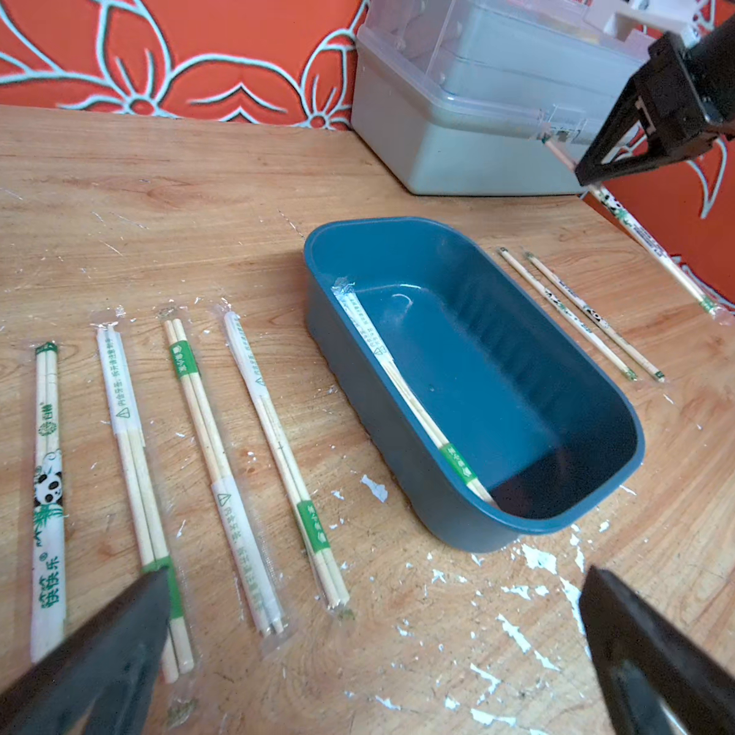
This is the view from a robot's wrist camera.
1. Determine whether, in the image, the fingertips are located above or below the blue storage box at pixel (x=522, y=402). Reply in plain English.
The fingertips appear below the blue storage box at pixel (x=522, y=402) in the image.
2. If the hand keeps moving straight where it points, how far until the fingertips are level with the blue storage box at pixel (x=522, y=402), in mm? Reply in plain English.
Depth-wise, along the approach, the blue storage box at pixel (x=522, y=402) lies in front of the fingers by 217 millimetres.
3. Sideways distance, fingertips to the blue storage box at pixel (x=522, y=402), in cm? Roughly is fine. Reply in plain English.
The left/right displacement of the blue storage box at pixel (x=522, y=402) relative to the tool tip is 12 centimetres to the right.
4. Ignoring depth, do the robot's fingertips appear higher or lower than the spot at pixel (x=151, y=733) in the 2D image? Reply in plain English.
The robot's fingertips are higher in the 2D image.
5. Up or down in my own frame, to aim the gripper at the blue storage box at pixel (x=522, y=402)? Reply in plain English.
For pointing at the blue storage box at pixel (x=522, y=402), the required vertical shift in gripper coordinates is down.
